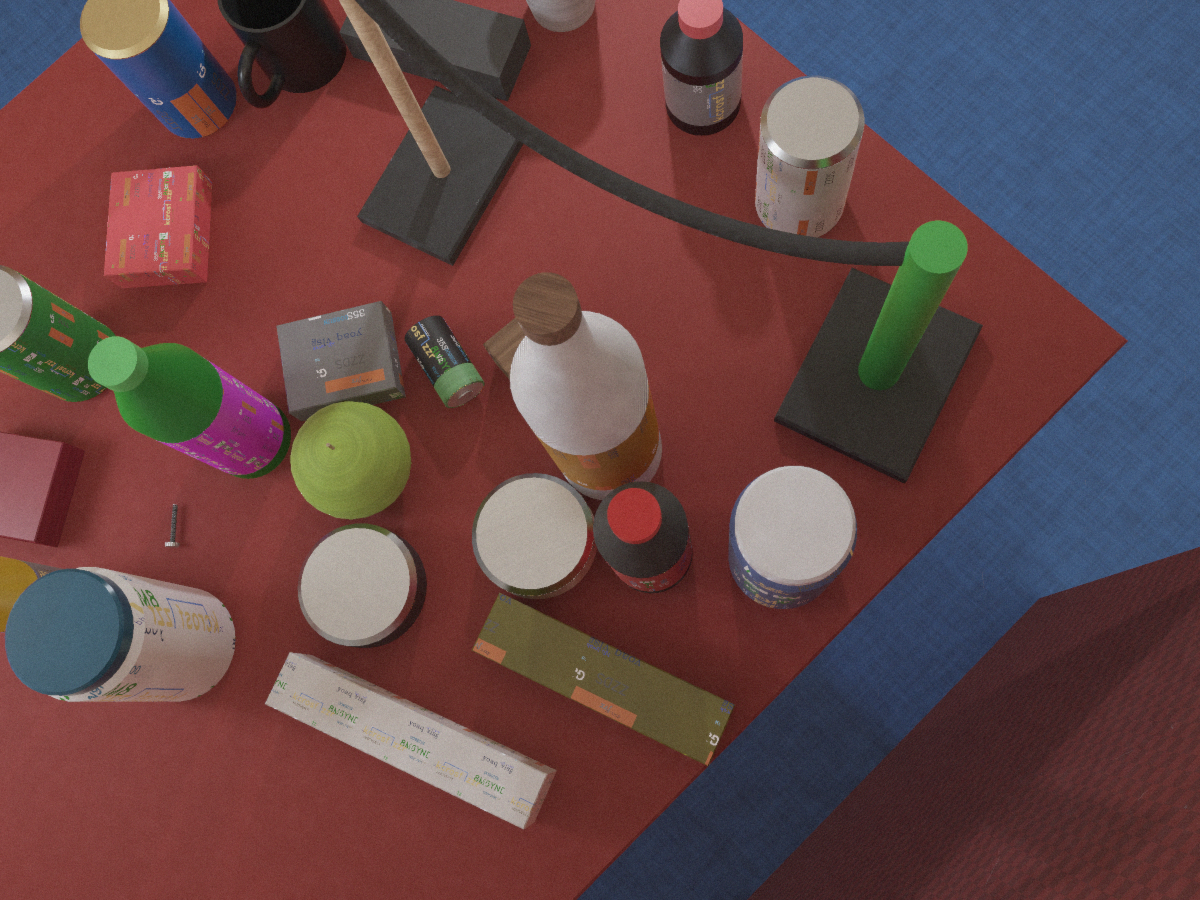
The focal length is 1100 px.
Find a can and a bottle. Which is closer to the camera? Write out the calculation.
Can: pixel (362, 586), depth ≈ 75.6 cm
Bottle: pixel (583, 389), depth ≈ 57.2 cm
Depths: 57.2 < 75.6
Closer to the camera: bottle
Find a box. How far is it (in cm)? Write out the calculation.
Position in the image: (340, 359)
Opposite edges: (283, 374), (396, 348)
Size in the image = sqrt((396 - 283)^2 + (374 - 348)^2) = 116 px
True size ≈ 8.6 cm
Depth = focal length * true size / size in the image = 1100 * 8.6 / 116 = 81.6 cm
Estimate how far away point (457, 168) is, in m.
0.84
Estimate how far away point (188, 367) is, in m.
0.68
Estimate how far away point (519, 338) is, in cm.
77.3
